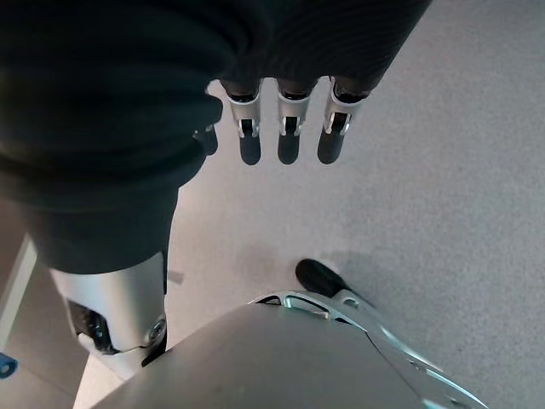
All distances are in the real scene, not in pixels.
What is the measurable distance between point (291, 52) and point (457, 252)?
602mm

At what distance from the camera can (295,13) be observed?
67 mm

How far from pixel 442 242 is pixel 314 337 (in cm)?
53.6

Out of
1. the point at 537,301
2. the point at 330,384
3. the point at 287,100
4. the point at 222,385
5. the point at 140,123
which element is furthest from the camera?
the point at 537,301

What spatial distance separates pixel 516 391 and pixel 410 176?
1.415 feet

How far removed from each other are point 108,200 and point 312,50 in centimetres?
7.0

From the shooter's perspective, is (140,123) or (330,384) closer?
(140,123)

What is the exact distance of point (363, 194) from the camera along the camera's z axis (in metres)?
0.60

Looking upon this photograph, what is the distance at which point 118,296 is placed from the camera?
81mm

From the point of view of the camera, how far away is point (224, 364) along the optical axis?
3.29 inches

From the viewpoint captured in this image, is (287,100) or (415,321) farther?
(415,321)

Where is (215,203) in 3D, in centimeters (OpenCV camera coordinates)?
(-12.0, -4.0, 71.0)

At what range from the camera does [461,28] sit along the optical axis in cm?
62.7

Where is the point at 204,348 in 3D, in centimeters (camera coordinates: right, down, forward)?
(-1.7, 4.1, 8.4)

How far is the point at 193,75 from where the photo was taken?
0.204ft

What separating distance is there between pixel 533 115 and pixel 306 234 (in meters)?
0.53

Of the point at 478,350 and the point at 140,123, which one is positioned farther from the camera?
the point at 478,350

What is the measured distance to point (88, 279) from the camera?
0.248ft

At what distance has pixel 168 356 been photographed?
82 mm

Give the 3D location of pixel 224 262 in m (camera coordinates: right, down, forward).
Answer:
(-0.090, 0.110, 0.667)

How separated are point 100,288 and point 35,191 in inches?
1.36

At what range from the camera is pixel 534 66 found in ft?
1.85

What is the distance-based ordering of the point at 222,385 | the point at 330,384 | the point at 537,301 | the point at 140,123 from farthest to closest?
the point at 537,301, the point at 330,384, the point at 222,385, the point at 140,123
